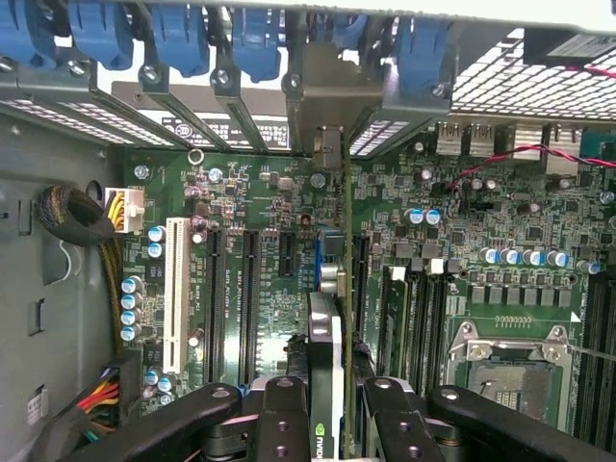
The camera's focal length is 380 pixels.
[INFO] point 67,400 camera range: 182 millimetres
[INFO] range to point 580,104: 161 millimetres
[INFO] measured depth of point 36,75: 104 millimetres
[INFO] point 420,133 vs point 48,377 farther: point 420,133
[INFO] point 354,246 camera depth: 215 millimetres
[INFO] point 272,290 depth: 220 millimetres
